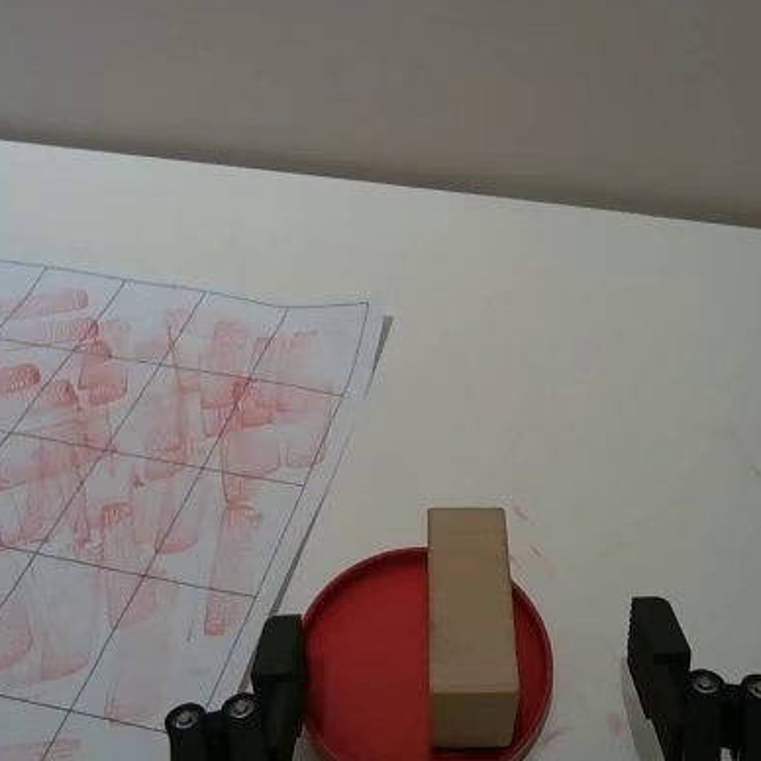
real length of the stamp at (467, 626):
5.0 cm
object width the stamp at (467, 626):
1.7 cm
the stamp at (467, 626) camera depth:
15.2 cm
